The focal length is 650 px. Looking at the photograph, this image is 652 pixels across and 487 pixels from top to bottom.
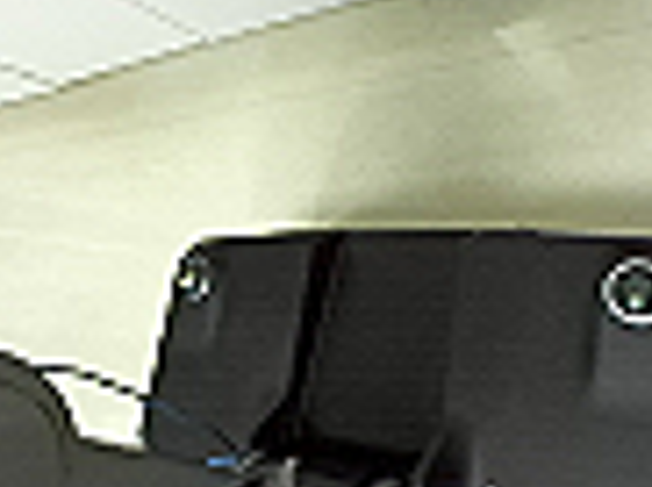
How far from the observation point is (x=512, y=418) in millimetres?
566

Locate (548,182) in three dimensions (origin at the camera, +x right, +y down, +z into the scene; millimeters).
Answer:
(309, -85, 870)

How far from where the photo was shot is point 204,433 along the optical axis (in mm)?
791

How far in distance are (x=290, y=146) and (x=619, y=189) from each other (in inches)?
22.89

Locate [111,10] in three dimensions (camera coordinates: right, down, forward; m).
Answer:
(-0.355, -0.391, 1.112)

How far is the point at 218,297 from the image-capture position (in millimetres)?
834

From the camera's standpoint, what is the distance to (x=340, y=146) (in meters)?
1.10

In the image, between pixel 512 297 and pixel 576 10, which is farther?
pixel 576 10

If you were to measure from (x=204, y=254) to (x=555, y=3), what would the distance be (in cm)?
60.7

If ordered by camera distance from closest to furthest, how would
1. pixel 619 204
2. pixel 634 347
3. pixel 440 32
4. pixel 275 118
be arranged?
pixel 634 347 → pixel 619 204 → pixel 440 32 → pixel 275 118

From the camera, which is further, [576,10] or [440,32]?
[440,32]

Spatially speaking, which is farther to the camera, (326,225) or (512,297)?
(326,225)

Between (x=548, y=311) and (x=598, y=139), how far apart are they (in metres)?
0.38

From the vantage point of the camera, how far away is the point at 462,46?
0.98 metres

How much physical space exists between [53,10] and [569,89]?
857 millimetres

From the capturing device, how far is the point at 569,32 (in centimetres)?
87.7

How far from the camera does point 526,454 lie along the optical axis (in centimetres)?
55.2

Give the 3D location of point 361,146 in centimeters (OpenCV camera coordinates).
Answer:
(6.1, -16.1, 106.9)

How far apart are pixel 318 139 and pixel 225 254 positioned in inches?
14.20

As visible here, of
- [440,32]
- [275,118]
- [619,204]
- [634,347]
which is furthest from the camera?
[275,118]

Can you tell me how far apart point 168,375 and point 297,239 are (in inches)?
9.71

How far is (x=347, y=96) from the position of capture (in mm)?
1104

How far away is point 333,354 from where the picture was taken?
0.75m
